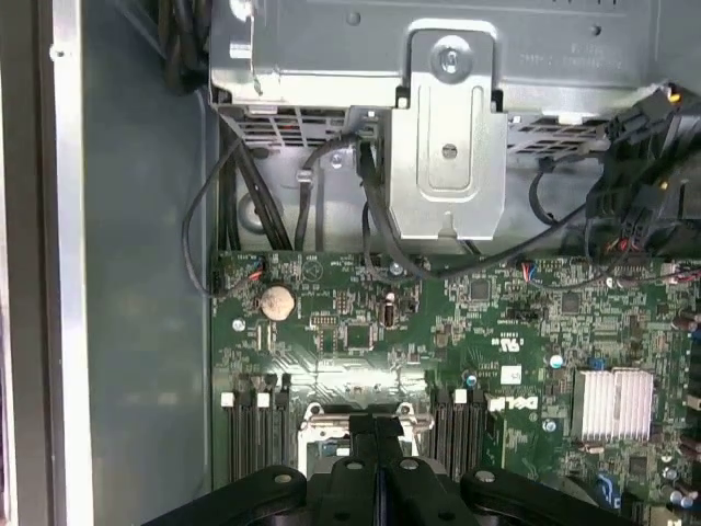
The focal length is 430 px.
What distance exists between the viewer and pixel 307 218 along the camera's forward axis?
10.80 inches

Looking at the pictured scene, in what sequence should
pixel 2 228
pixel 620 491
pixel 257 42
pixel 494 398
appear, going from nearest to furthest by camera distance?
pixel 2 228
pixel 257 42
pixel 494 398
pixel 620 491

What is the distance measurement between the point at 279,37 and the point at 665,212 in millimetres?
181

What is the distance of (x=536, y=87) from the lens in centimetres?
18.1

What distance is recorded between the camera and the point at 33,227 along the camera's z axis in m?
0.109

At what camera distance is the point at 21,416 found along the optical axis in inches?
4.39

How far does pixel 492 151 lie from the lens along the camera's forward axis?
17.9 centimetres

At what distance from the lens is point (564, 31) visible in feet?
0.583

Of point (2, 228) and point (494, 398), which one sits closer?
point (2, 228)

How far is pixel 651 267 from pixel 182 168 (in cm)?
28.4

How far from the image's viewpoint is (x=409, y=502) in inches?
3.82

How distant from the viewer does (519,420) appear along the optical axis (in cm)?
27.6

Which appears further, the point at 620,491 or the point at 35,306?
the point at 620,491

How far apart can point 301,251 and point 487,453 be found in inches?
6.55

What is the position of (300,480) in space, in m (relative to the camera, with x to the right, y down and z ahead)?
(-0.013, 0.054, 0.109)

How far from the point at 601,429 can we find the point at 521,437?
1.93 inches

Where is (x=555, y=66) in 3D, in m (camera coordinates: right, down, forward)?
(0.086, -0.084, 0.179)

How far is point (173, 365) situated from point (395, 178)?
135mm

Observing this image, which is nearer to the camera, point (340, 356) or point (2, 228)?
point (2, 228)

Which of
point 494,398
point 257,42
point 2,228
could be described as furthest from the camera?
point 494,398

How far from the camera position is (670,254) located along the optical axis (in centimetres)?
27.2

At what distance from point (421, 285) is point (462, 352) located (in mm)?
50

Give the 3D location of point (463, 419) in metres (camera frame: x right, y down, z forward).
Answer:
(0.071, 0.094, 0.268)
